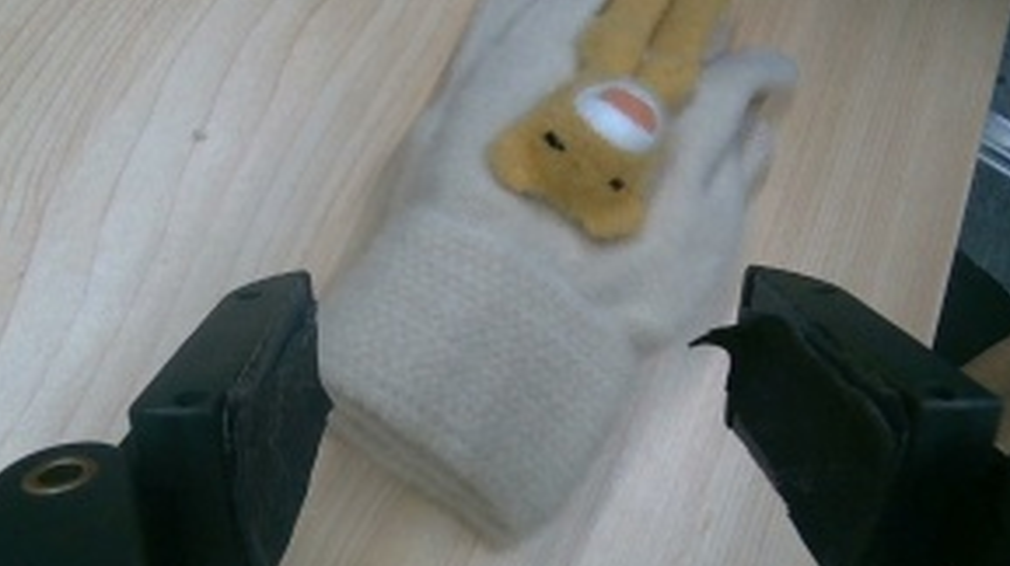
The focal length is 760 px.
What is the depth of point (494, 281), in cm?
17.4
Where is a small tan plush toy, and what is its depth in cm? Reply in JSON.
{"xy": [574, 155], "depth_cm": 17.7}
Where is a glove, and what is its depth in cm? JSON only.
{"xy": [498, 316], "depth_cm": 17.3}
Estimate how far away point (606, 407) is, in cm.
18.2
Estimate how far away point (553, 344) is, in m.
0.175
